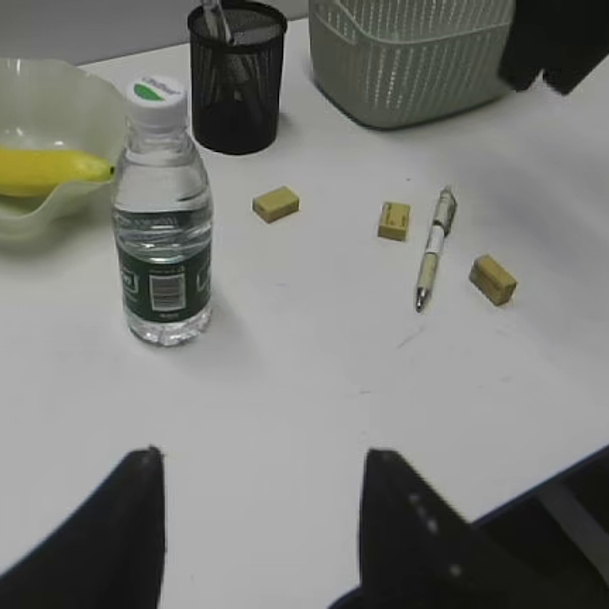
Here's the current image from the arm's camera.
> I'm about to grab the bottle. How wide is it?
around 2.1 inches
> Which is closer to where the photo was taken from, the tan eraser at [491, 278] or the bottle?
the bottle
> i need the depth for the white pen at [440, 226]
around 21.3 inches
